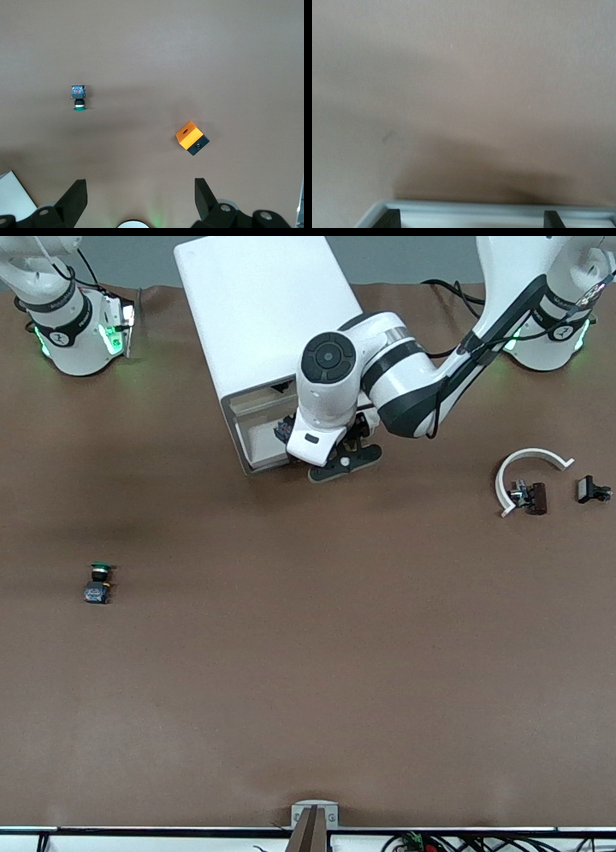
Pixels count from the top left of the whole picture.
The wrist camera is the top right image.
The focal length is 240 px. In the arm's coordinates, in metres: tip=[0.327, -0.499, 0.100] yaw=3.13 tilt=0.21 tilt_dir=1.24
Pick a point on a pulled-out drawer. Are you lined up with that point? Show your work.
Pulled-out drawer: at (504, 212)
Spot straight below the gripper: (484, 160)
Offset right in the image ≈ 0.022 m
Offset up in the image ≈ -0.056 m
Image right, in the arm's axes = (cos(yaw), sin(yaw)) = (cos(3.13), sin(3.13)) = (-1.000, 0.012)
Image up, in the arm's axes = (-sin(yaw), cos(yaw)) = (-0.012, -1.000)
Move = offset right × image right + offset up × image up = 0.022 × (-1.000, 0.012) + (-0.056) × (-0.012, -1.000) = (-0.021, 0.056) m
New position = tip + move = (0.327, -0.499) + (-0.021, 0.056) = (0.306, -0.443) m
Distance to move = √((-0.021)² + 0.056²) = 0.060 m
Lined up (within 0.02 m)? 0.060 ≥ 0.02, so no
